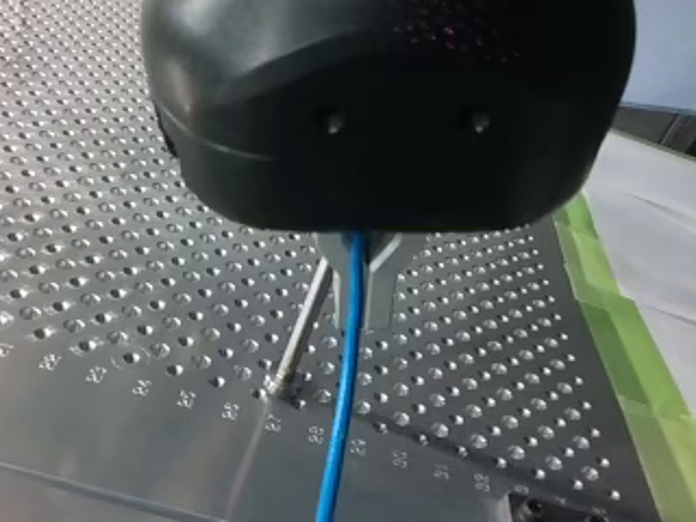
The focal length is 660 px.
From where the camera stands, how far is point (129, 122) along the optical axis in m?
0.470

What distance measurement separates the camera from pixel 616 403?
1.273ft

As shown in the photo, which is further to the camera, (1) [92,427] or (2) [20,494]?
(1) [92,427]

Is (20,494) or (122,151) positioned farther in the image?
(122,151)

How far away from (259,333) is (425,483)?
109 mm

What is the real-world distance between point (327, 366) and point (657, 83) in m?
0.753

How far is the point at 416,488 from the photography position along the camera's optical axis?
0.289m

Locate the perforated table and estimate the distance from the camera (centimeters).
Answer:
(9, 218), 34.4 centimeters

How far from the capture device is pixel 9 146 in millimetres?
397

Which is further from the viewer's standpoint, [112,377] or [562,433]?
[562,433]

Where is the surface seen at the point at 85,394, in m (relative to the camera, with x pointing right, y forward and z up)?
(-0.109, 0.269, -0.056)

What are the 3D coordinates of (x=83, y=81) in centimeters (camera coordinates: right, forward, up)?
(-20.1, 49.9, 13.6)

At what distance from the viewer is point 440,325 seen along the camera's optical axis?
0.392m

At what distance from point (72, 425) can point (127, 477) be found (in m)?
0.032

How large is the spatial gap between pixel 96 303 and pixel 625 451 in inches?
11.15

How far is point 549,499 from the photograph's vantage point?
310mm

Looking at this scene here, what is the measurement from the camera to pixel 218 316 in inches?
13.20

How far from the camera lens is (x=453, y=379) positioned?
35.6cm
